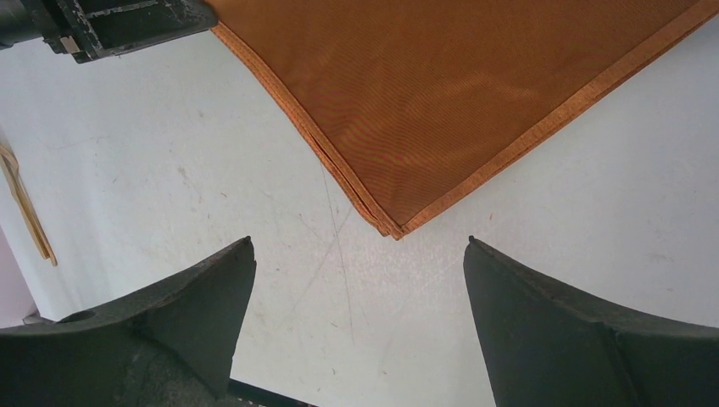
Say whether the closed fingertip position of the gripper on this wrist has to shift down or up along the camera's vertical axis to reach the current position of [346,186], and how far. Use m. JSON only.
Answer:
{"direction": "up", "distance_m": 0.030}

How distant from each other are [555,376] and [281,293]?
0.32m

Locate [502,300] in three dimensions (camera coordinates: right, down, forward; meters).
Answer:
(0.042, 0.029, 0.109)

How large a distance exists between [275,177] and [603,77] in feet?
0.80

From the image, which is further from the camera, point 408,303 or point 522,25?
point 408,303

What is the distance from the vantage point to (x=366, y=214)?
0.942 ft

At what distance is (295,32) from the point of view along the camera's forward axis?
10.44 inches

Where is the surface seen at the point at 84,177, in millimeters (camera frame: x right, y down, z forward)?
(-351, -33, 456)

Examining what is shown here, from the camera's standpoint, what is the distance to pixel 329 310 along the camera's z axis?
34.3cm

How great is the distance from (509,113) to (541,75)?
26 mm

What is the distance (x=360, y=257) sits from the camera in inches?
12.09

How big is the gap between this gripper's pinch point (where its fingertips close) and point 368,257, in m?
0.16

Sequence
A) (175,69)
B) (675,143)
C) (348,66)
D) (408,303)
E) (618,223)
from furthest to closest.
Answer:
(175,69), (408,303), (348,66), (618,223), (675,143)

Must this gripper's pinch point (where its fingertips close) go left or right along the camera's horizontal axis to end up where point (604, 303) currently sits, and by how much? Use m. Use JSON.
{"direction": "right", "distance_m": 0.060}

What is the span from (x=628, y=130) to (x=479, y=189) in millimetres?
88

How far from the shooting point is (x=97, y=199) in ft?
1.50

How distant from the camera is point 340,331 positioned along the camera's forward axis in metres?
0.35

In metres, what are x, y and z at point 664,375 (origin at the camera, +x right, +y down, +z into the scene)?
(0.044, 0.025, 0.053)

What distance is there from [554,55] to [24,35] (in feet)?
1.08

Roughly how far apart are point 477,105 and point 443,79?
0.03 m

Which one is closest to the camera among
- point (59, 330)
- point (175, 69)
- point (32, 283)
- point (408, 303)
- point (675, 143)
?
point (59, 330)

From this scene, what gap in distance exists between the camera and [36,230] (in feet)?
1.84

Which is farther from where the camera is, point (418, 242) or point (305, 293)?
point (305, 293)

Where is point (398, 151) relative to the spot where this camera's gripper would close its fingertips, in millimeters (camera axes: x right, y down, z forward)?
(27, -54, 110)

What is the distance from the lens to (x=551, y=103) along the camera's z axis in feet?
0.69

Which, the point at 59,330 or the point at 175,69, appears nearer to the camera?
the point at 59,330

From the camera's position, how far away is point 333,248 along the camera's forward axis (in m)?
0.32
